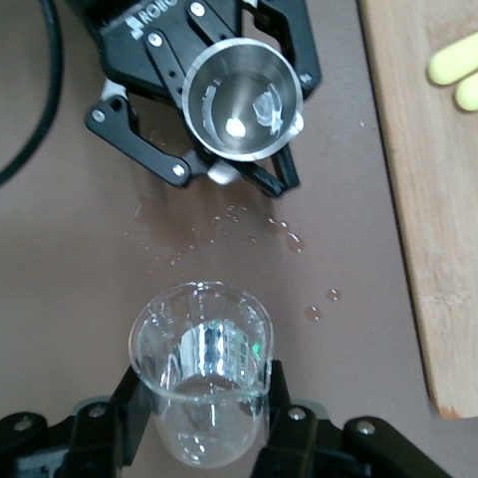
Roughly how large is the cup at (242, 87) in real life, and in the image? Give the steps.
Actual size ≈ 4.8 cm
Edges: (242, 38), (242, 160)
Size in pixels = 160 − 38 = 122 px
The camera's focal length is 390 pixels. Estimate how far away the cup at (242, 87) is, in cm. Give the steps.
Distance from the camera = focal length × actual size / size in pixels = 390 × 4.8 / 122 = 15.3 cm
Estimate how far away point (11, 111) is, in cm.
32.4
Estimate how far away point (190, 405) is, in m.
0.12
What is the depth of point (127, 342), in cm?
33.3
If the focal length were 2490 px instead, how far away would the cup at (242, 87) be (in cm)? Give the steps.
Distance from the camera = focal length × actual size / size in pixels = 2490 × 4.8 / 122 = 98.0 cm
